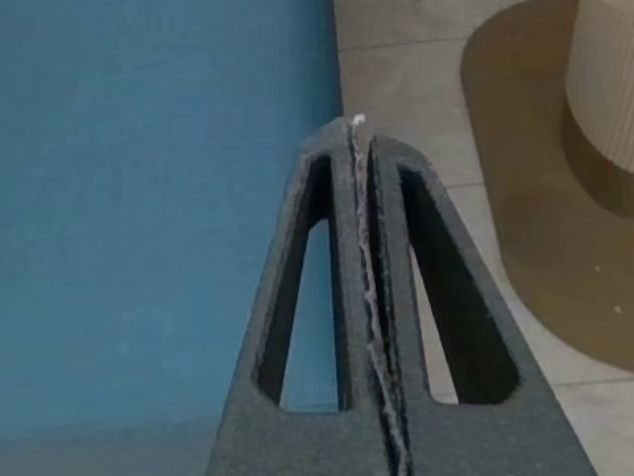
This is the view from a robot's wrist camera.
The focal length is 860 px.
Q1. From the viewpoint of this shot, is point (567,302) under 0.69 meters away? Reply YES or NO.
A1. NO

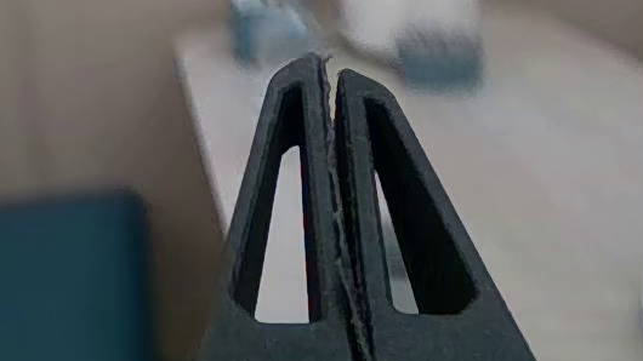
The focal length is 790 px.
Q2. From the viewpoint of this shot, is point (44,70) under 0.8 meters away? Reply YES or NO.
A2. NO

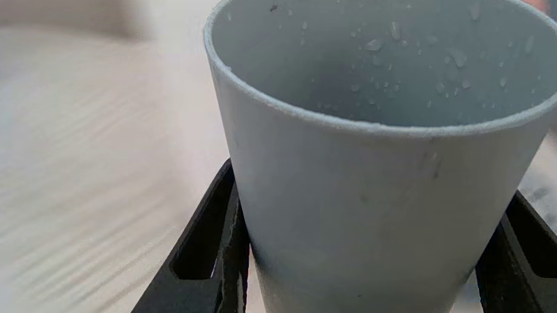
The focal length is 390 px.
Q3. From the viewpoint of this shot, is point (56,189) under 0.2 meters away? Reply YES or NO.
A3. NO

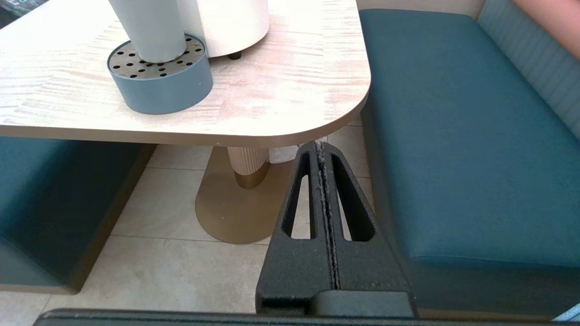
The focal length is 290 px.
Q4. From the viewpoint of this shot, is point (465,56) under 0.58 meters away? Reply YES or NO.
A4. NO

